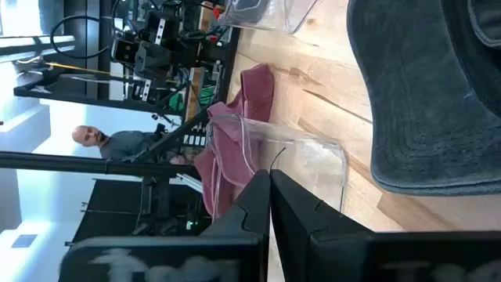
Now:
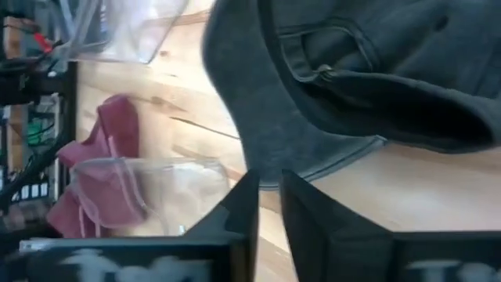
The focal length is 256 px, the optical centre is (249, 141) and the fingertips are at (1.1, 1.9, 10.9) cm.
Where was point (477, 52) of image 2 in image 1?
out of view
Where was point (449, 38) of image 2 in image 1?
out of view
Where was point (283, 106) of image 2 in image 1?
[449, 84]
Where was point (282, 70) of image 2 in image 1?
[462, 32]
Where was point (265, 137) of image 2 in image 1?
[408, 124]
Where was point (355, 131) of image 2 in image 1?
out of view
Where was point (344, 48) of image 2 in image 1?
out of view
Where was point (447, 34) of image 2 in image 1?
out of view
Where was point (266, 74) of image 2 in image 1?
[433, 39]
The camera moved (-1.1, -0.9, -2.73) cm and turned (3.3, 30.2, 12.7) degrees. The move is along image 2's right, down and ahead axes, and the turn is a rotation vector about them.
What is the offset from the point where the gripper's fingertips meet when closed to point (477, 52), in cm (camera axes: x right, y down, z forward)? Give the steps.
In image 1: out of view, so can't triangulate
Depth ≈ 13.5 cm
Right of the camera ≈ 12.2 cm
Down from the camera ≈ -4.8 cm
Offset = (right, down, depth) − fingertips = (12.2, -4.8, 13.5) − (1.1, 1.9, 10.9) = (11.1, -6.7, 2.6) cm
Would closing now pinch that exact spot? no
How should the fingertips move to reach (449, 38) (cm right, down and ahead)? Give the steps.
In image 1: out of view, so can't triangulate
Depth ≈ 14.2 cm
Right of the camera ≈ 11.3 cm
Down from the camera ≈ -5.8 cm
Offset = (right, down, depth) − fingertips = (11.3, -5.8, 14.2) − (1.1, 1.9, 10.9) = (10.2, -7.7, 3.3) cm
Would closing now pinch that exact spot? no
